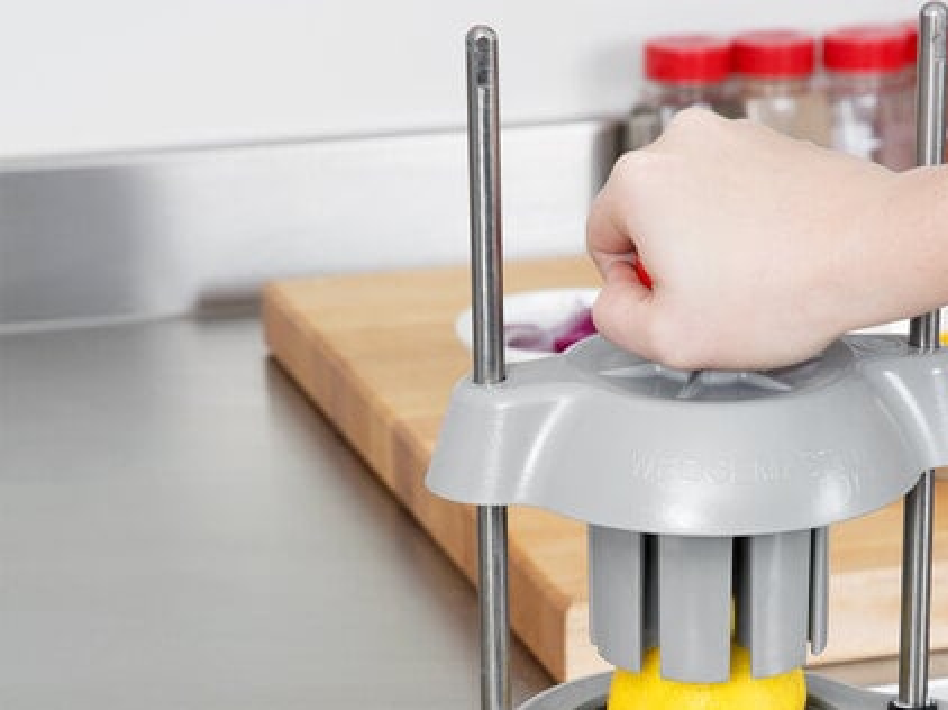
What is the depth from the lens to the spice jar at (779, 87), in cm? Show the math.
Edge pixels: (795, 31), (795, 138)
Real size across the line of sight: about 5.5 cm
Size in the image = 138 - 31 = 107 px
Focal length: about 4350 px
Distance from the camera = focal length * real size / size in the image = 4350 * 5.5 / 107 = 223.6 cm
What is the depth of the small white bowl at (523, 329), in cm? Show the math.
Edge pixels: (455, 334), (592, 307)
Real size across the line of sight: about 6.3 cm
Size in the image = sqrt((592 - 455)^2 + (334 - 307)^2) = 140 px
Distance from the camera = focal length * real size / size in the image = 4350 * 6.3 / 140 = 195.8 cm
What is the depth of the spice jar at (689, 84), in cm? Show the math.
Edge pixels: (629, 113), (740, 113)
Real size across the line of sight: about 5.8 cm
Size in the image = 740 - 629 = 111 px
Distance from the camera = focal length * real size / size in the image = 4350 * 5.8 / 111 = 227.3 cm
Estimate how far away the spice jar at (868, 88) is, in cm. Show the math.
Edge pixels: (878, 25), (881, 165)
Real size across the line of sight: about 7.3 cm
Size in the image = sqrt((881 - 878)^2 + (165 - 25)^2) = 140 px
Distance from the camera = focal length * real size / size in the image = 4350 * 7.3 / 140 = 226.8 cm
